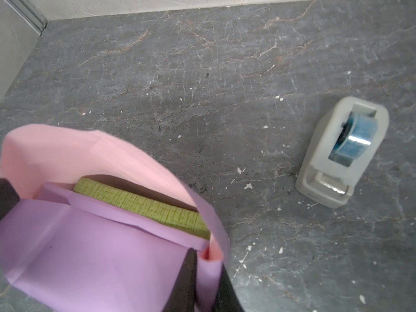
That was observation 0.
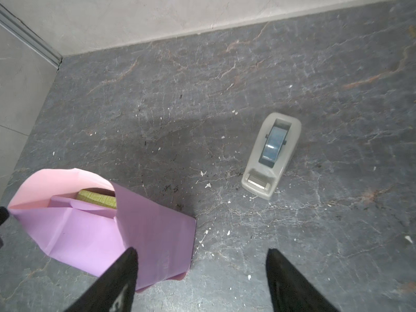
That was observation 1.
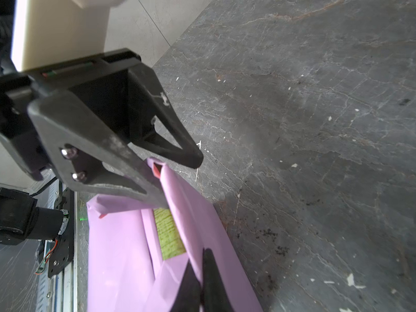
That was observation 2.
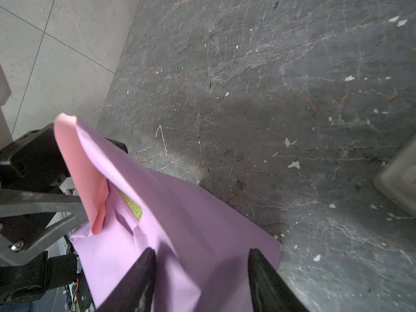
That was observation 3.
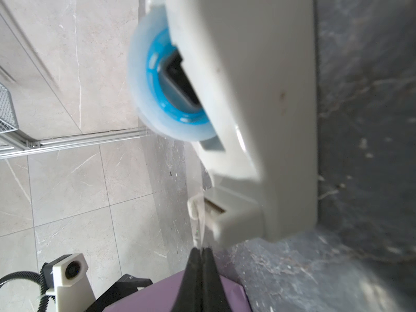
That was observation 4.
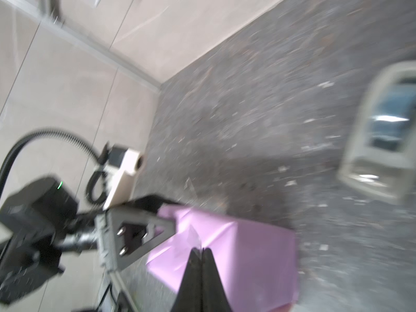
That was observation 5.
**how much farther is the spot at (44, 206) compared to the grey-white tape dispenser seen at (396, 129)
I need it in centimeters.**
5.6 centimeters

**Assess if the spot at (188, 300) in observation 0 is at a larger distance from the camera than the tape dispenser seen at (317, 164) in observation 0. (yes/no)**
no

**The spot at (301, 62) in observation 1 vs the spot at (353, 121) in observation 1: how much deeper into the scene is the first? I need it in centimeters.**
5.5 centimeters

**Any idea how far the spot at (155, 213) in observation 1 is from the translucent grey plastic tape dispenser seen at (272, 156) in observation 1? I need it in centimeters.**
17.0 centimeters

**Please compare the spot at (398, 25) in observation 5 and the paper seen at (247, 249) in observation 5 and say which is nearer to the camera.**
the paper seen at (247, 249) in observation 5

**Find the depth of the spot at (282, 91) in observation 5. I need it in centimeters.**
30.7 centimeters

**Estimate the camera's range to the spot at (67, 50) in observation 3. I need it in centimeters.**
52.5 centimeters

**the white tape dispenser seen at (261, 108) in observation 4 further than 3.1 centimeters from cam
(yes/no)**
yes

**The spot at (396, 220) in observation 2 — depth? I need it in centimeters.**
16.0 centimeters

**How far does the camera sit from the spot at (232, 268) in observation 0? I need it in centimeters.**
21.6 centimeters

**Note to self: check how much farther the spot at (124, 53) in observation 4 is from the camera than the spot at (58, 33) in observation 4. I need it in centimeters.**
8.7 centimeters

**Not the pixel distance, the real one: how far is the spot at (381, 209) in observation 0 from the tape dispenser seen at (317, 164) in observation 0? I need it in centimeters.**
8.9 centimeters

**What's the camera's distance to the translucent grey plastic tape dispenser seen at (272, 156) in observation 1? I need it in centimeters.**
25.0 centimeters

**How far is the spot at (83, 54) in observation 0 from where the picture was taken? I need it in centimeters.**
41.0 centimeters

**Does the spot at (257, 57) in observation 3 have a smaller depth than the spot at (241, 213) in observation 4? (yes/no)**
no

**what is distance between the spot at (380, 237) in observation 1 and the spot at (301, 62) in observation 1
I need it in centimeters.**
28.6 centimeters

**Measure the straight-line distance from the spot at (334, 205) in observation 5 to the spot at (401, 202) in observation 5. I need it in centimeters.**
5.4 centimeters

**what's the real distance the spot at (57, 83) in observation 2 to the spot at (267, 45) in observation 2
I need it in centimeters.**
32.9 centimeters

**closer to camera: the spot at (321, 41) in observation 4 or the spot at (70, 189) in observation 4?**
the spot at (321, 41) in observation 4

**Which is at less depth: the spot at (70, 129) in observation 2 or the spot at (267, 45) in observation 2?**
the spot at (70, 129) in observation 2

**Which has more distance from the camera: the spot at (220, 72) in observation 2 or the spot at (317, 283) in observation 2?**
the spot at (220, 72) in observation 2

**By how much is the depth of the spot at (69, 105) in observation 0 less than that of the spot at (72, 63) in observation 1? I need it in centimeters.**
21.3 centimeters

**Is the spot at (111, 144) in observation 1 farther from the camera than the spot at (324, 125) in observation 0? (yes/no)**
yes

